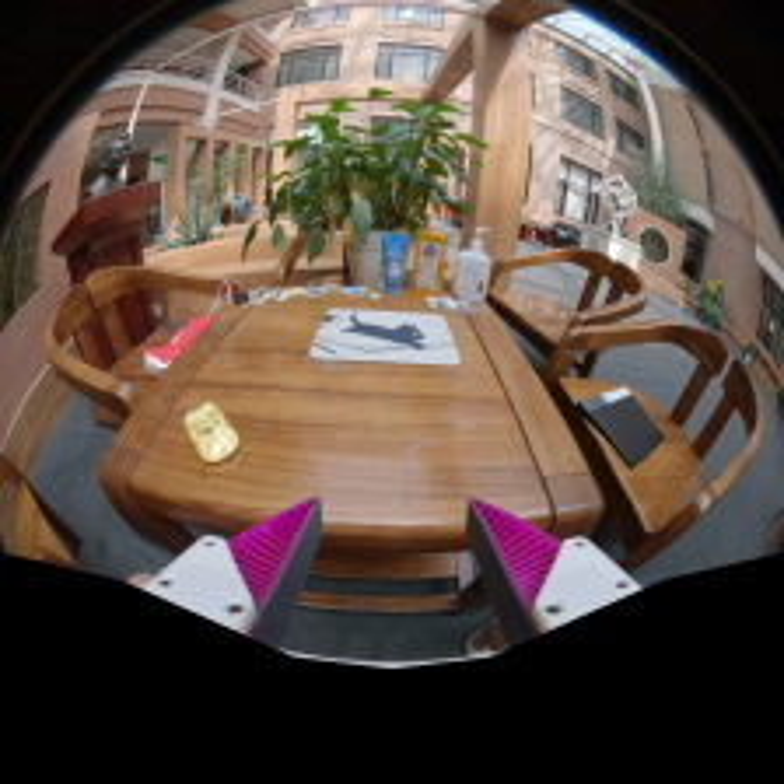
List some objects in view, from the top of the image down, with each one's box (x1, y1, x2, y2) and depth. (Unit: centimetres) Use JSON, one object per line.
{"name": "green potted plant", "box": [270, 98, 486, 284], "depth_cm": 91.9}
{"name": "yellow package", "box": [413, 228, 448, 294], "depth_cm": 67.9}
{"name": "white pump bottle", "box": [452, 228, 490, 301], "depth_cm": 70.3}
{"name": "blue tube", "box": [382, 231, 410, 294], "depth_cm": 69.4}
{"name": "wooden chair", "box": [273, 231, 350, 287], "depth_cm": 107.1}
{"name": "wooden chair", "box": [486, 248, 648, 357], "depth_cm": 111.9}
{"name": "white mouse pad", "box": [312, 308, 458, 364], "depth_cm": 57.0}
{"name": "red and white box", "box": [144, 315, 214, 374], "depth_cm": 66.6}
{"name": "black notebook", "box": [578, 388, 665, 469], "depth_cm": 66.1}
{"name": "yellow package", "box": [186, 402, 238, 462], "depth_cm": 33.1}

